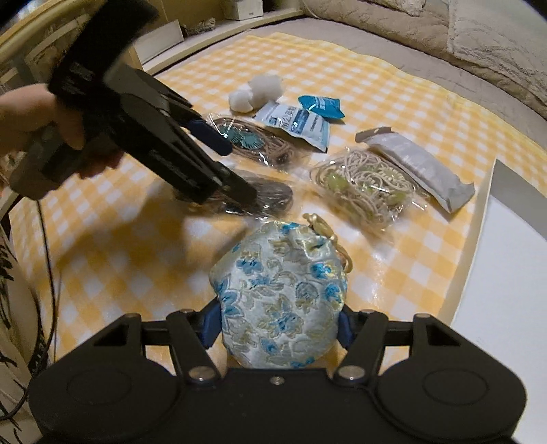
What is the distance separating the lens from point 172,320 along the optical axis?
83mm

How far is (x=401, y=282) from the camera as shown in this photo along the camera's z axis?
0.20 m

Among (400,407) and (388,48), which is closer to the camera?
(400,407)

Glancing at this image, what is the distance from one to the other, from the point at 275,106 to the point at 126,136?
241mm

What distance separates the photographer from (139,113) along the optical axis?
0.11 metres

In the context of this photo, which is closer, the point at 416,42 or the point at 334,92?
the point at 334,92

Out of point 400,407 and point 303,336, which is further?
point 303,336

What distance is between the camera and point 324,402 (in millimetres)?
46

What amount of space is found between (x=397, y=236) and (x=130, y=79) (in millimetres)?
254

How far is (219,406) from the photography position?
0.04 metres

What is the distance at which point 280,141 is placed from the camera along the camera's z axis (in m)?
0.29

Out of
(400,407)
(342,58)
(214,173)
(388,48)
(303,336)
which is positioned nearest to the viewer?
(400,407)

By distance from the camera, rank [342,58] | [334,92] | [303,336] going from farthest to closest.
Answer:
[342,58] → [334,92] → [303,336]

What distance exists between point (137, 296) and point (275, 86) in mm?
303

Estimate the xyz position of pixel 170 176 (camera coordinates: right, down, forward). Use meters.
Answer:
(-0.063, -0.035, 0.134)

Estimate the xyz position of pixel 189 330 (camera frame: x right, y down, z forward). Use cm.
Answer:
(-3.0, 3.1, 7.7)

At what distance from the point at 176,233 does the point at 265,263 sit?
144 mm

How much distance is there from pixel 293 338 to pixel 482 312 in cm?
19.4

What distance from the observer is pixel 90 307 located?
0.19 metres

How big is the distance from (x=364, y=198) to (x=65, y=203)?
374 millimetres

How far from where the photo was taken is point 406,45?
0.53 metres

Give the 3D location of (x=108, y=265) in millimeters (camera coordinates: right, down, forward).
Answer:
(-168, 28, 209)

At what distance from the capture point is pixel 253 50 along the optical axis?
0.47m
